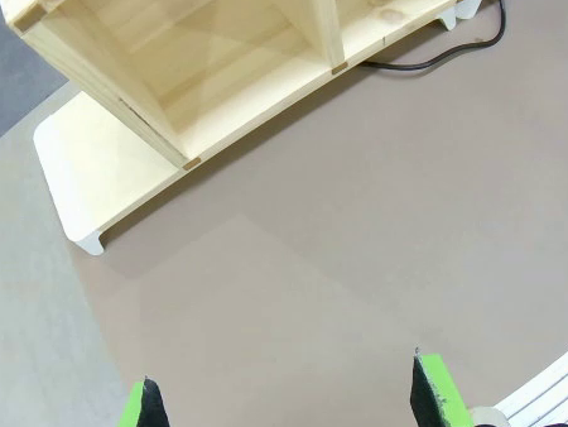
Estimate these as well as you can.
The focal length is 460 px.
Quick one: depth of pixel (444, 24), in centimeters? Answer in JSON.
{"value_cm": 53.2}
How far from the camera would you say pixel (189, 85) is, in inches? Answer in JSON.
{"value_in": 20.0}
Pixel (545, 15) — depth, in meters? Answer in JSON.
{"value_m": 0.522}
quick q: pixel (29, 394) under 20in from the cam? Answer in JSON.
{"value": false}
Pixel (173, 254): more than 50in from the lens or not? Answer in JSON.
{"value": false}
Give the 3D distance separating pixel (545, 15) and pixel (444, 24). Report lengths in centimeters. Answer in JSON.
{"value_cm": 16.1}
